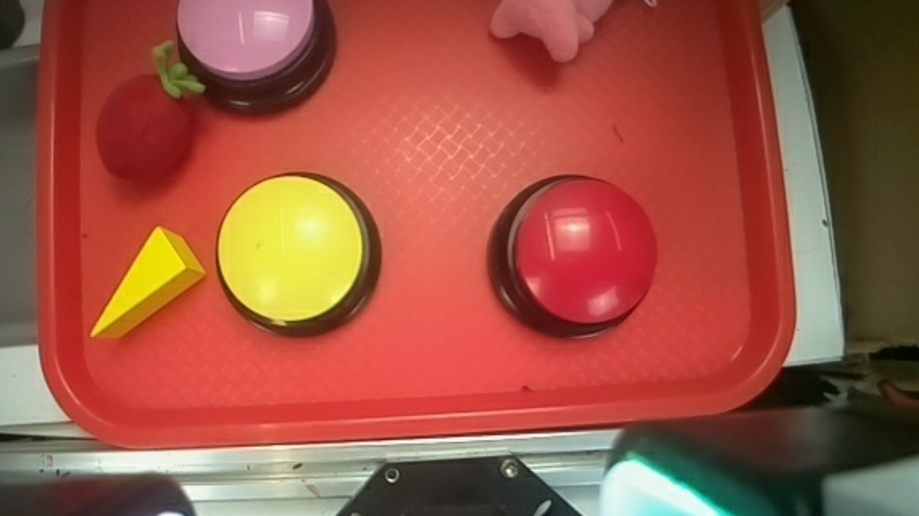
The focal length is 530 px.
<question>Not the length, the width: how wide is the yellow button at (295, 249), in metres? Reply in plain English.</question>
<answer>Edge to edge, the yellow button at (295, 249) spans 0.082 m.</answer>
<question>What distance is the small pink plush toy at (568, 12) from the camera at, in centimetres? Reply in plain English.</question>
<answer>The small pink plush toy at (568, 12) sits 27.0 cm from the camera.</answer>
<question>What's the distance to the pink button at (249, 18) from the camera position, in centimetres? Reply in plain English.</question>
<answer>The distance between the lens and the pink button at (249, 18) is 26.7 cm.</answer>
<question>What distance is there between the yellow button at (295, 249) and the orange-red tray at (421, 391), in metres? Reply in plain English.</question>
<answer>The distance of the yellow button at (295, 249) from the orange-red tray at (421, 391) is about 0.100 m.</answer>
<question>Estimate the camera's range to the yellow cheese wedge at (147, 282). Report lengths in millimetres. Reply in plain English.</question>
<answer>The range from the camera to the yellow cheese wedge at (147, 282) is 271 mm.</answer>
